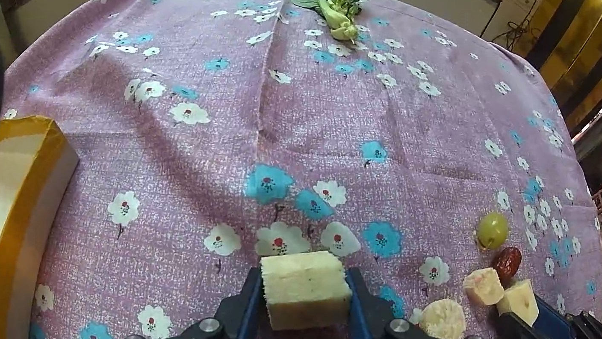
Is the pale rectangular fruit chunk too wide for gripper fingers that max out at 2 centimetres?
(A) Yes (B) No

A

In terms of distance from the camera, is the pale rectangular fruit chunk closer or farther than the leafy green vegetable?
(A) closer (B) farther

A

Should the pale rectangular fruit chunk go down or up in the frame in order to reach the leafy green vegetable?
(A) down (B) up

B

